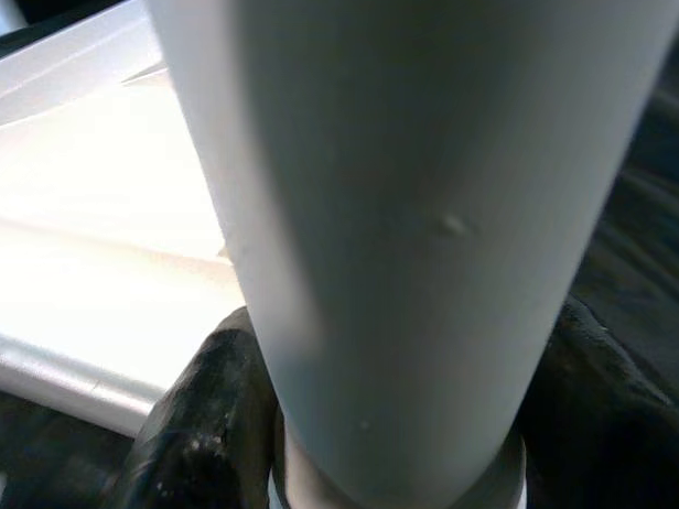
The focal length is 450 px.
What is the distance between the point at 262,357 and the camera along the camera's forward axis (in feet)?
0.224

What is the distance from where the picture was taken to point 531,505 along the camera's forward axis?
6.6cm

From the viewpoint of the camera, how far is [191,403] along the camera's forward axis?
6.1 centimetres

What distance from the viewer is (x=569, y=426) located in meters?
0.060

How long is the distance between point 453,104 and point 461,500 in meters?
0.055

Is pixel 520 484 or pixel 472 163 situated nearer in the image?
pixel 472 163

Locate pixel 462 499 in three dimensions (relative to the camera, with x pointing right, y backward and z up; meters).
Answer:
(0.018, -0.064, -0.036)

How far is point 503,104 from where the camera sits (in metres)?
0.044

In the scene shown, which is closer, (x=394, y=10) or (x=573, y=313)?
(x=394, y=10)

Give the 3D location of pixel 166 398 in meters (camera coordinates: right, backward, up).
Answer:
(-0.024, -0.063, -0.020)

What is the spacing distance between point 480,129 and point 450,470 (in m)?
0.045

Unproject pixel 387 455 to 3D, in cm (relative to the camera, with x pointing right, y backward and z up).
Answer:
(0.6, -5.8, -2.6)

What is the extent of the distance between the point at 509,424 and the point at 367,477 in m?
0.022

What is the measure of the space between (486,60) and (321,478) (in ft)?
0.190

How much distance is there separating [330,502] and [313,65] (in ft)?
0.193

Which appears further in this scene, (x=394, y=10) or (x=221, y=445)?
(x=221, y=445)

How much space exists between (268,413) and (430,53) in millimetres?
54

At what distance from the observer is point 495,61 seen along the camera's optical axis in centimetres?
4.1

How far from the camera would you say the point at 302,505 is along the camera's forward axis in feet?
0.217

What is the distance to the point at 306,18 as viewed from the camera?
0.039 metres

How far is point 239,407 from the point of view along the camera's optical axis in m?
0.062
